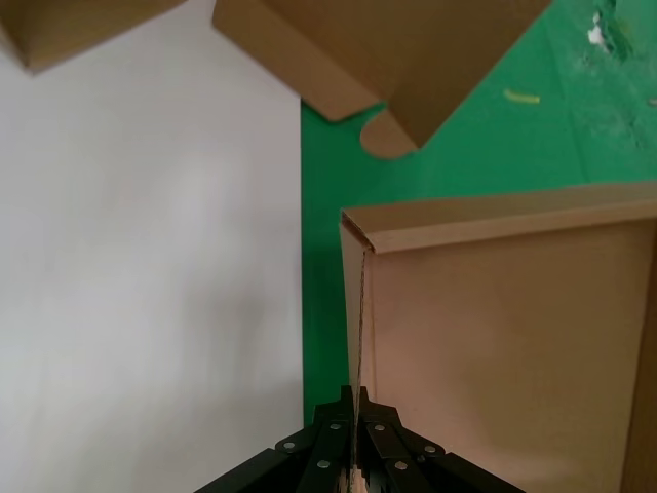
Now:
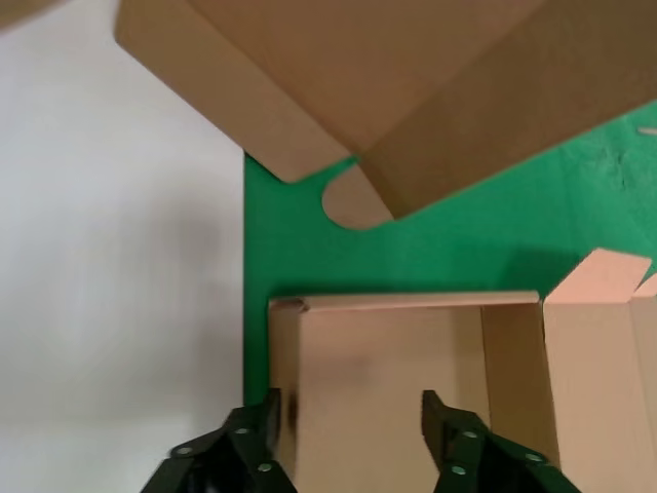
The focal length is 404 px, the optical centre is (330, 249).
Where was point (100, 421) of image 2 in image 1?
[200, 268]
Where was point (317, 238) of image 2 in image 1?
[357, 163]
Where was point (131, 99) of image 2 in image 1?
[222, 62]
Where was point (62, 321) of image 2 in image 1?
[176, 198]
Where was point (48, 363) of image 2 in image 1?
[167, 224]
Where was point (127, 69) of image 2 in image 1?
[220, 44]
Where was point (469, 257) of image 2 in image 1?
[487, 190]
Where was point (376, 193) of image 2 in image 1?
[402, 130]
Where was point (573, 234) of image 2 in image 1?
[587, 182]
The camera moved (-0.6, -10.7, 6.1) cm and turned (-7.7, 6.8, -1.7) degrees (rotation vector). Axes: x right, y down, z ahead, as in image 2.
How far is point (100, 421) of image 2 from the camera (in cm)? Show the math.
Same point in image 1: (200, 268)
Lens distortion: small
Without the rotation = (200, 268) rotated by (7.7, -6.8, 1.7) degrees = (144, 208)
Shift in y = 208 - 421 = -213 px
Pixels from centre = 208 - 249 = -41 px
Depth = (focal length × move down - pixels from centre × move ahead) / shift = (404 × (-10.7) - (-41) × 6.1) / (-213) = (-4322.8 - (-250.1)) / (-213) = -4072.7 / (-213) = 19.1 cm
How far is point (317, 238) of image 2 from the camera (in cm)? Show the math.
Same point in image 1: (357, 163)
Lens distortion: small
Without the rotation = (357, 163) rotated by (7.7, -6.8, 1.7) degrees = (313, 104)
Shift in y = 104 - 238 = -134 px
Pixels from centre = 104 - 249 = -145 px
Depth = (focal length × move down - pixels from centre × move ahead) / shift = (404 × (-10.7) - (-145) × 6.1) / (-134) = (-4322.8 - (-884.5)) / (-134) = -3438.3 / (-134) = 25.7 cm
